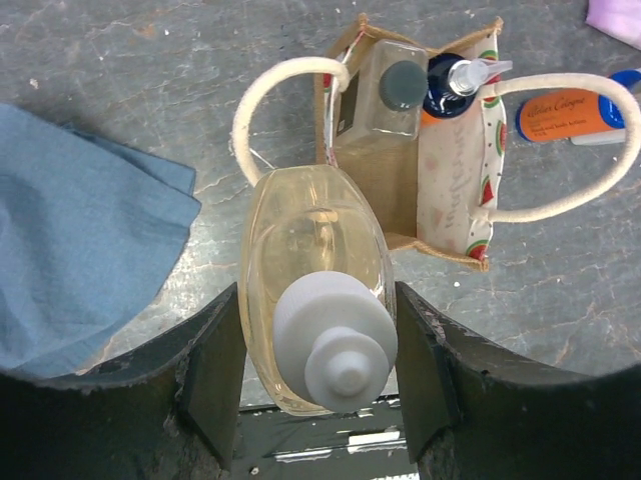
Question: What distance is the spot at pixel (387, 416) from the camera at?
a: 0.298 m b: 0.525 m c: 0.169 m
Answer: b: 0.525 m

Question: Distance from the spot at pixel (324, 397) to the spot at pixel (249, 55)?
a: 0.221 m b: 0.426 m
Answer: b: 0.426 m

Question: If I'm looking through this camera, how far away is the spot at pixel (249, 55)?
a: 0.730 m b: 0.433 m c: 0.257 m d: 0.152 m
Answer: b: 0.433 m

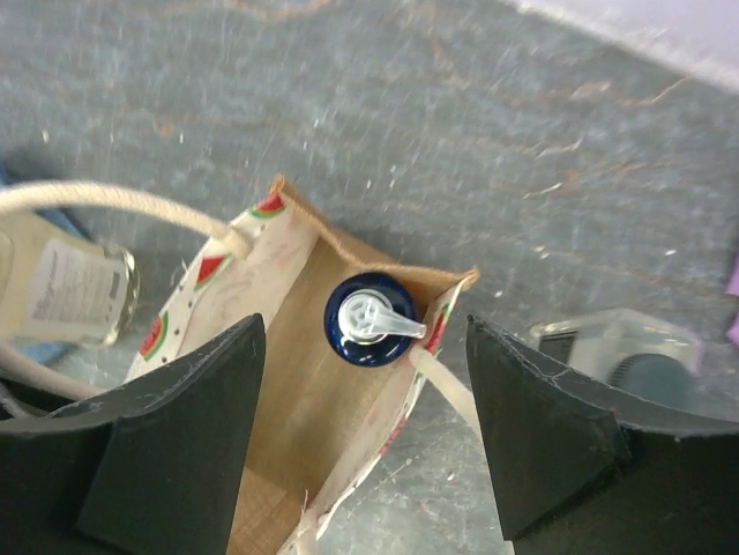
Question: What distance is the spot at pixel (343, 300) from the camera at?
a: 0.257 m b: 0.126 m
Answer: a: 0.257 m

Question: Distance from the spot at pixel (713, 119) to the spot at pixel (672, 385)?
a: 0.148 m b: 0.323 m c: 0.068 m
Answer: b: 0.323 m

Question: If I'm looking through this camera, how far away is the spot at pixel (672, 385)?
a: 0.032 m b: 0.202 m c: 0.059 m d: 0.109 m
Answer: b: 0.202 m

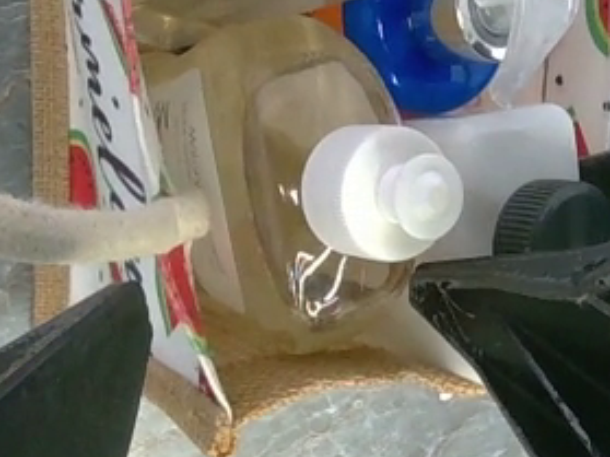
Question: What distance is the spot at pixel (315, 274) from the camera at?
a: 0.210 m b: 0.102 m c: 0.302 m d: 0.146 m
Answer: a: 0.210 m

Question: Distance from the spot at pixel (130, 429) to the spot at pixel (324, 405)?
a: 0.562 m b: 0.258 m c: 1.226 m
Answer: b: 0.258 m

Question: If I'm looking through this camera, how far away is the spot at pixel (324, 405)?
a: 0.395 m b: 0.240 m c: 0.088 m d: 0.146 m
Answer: a: 0.395 m

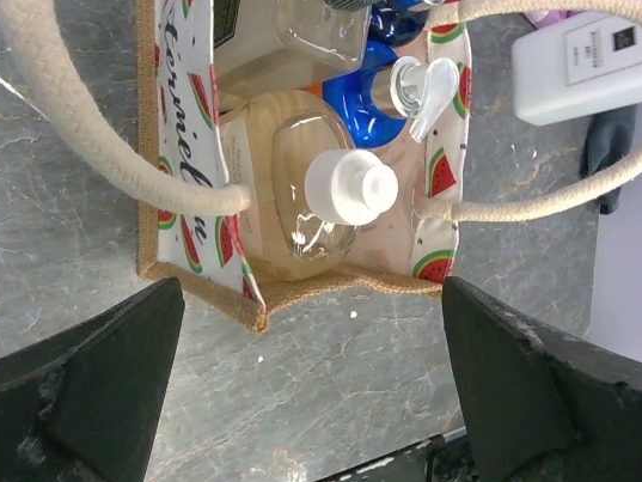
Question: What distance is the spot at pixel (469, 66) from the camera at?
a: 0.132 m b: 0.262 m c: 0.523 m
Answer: b: 0.262 m

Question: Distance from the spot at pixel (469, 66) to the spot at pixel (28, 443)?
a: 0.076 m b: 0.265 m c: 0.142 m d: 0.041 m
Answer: b: 0.265 m

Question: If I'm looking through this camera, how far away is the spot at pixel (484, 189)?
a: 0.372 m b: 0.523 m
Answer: b: 0.523 m

